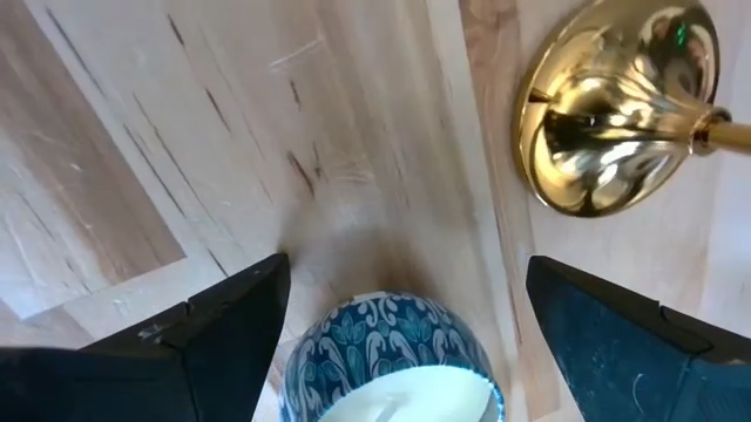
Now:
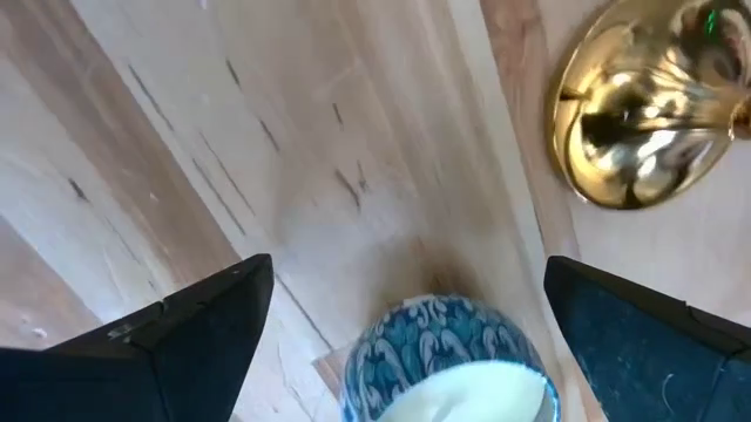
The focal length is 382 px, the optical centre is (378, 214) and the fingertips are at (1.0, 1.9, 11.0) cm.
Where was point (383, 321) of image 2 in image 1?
[330, 318]
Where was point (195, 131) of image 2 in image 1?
[128, 95]
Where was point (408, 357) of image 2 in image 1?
[353, 358]
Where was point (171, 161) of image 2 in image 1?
[97, 125]
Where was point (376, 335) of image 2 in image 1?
[321, 333]
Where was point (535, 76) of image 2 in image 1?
[506, 73]
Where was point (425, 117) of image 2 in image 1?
[390, 106]
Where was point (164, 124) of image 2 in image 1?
[91, 83]
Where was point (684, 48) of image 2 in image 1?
[652, 59]
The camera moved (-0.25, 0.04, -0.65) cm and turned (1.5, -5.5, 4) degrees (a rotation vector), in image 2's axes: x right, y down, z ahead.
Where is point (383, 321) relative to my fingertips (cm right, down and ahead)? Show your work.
In image 1: (330, 318)
Lens distortion: small
Without the rotation = (330, 318) rotated by (-1.5, 5.5, -4) degrees = (374, 330)
Parallax in x = 374 - 383 = -9 px, too small to triangulate
Depth by eye ≈ 11.2 cm
Right of the camera = (x - centre x) * depth / focal length = (383 - 378) * 11.2 / 382 = 0.1 cm
Down from the camera = (y - centre y) * depth / focal length = (321 - 214) * 11.2 / 382 = 3.1 cm
From the fingertips = (right, down, depth) - fingertips = (0.1, 3.1, 11.2) - (1.0, 1.9, 11.0) = (-0.9, 1.2, 0.2) cm
Between the fingers? maybe
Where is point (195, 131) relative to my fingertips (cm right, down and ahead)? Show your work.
In image 1: (128, 95)
Lens distortion: small
Without the rotation = (128, 95) rotated by (-1.5, 5.5, -4) degrees = (172, 127)
Parallax in x = 172 - 195 = -23 px
Pixels from centre = 172 - 378 = -206 px
Depth = (focal length * move right - pixels from centre * move ahead) / parallax = (382 * (-0.25) - (-206) * (-0.65)) / (-23) = (-95.5 - 133.9) / (-23) = -229.4 / (-23) = 10.0 cm
Right of the camera = (x - centre x) * depth / focal length = (195 - 378) * 10.0 / 382 = -4.8 cm
Down from the camera = (y - centre y) * depth / focal length = (131 - 214) * 10.0 / 382 = -2.2 cm
From the fingertips = (right, down, depth) - fingertips = (-4.8, -2.2, 10.0) - (1.0, 1.9, 11.0) = (-5.8, -4.1, -1.0) cm
Between the fingers? no
